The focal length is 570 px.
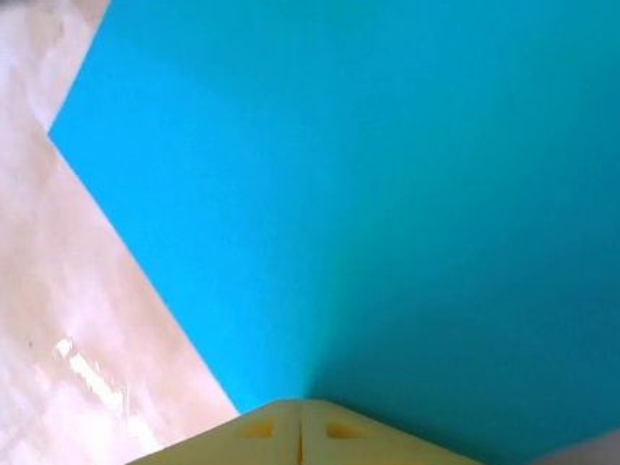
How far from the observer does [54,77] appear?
0.370ft

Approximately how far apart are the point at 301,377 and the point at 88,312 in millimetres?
58

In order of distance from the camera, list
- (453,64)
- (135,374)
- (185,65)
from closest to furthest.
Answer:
(453,64) → (185,65) → (135,374)

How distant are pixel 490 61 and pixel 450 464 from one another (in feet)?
0.16

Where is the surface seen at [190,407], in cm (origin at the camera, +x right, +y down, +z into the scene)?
(-2.4, 3.5, 11.4)

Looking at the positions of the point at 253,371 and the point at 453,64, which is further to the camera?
the point at 253,371

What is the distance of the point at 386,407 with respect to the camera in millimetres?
86

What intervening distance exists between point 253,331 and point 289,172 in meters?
0.03

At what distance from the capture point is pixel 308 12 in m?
0.08

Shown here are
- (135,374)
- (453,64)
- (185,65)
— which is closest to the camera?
(453,64)

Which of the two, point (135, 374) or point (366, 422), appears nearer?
point (366, 422)

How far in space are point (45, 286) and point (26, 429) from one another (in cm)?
5.3

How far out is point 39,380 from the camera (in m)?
0.15

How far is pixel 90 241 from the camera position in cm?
12.0

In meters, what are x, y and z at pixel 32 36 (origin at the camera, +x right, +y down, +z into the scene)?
(-0.057, -0.040, 0.114)

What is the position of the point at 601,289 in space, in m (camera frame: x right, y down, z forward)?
(0.033, 0.006, 0.065)

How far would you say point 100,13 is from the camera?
100mm

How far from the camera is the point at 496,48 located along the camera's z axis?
0.06 metres

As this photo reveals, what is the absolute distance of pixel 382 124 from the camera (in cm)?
7.5

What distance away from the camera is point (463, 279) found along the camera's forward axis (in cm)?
7.4

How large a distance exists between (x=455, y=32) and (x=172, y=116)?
5.1 cm

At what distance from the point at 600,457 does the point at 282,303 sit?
49 mm

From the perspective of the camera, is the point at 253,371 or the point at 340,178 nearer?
the point at 340,178
